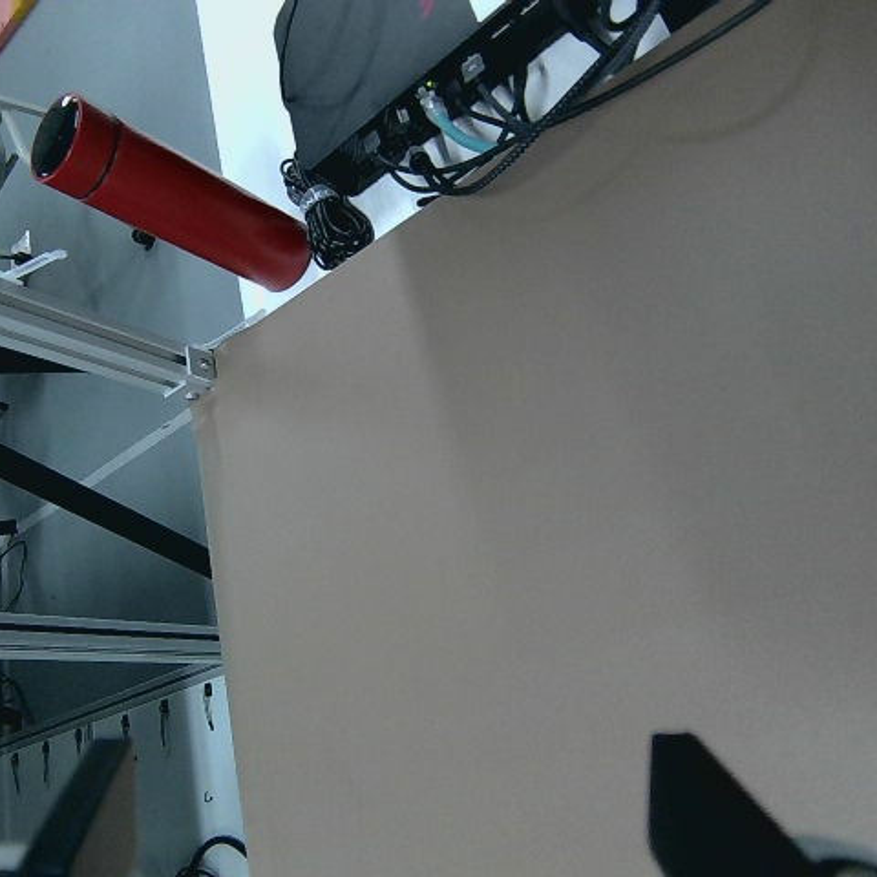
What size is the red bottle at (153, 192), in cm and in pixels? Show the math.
True span ≈ 22.8 cm
Edge pixels: (39, 127), (303, 277)
Span in the image = √((303 - 39)² + (277 - 127)²) = 304 px
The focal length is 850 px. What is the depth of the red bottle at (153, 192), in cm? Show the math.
Distance from the camera = focal length × true span / span in the image = 850 × 22.8 / 304 = 63.8 cm
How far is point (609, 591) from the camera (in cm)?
42.1
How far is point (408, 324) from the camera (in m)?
0.55
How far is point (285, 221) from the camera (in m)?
0.68
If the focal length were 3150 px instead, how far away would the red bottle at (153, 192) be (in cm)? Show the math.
Distance from the camera = focal length × true span / span in the image = 3150 × 22.8 / 304 = 236.2 cm
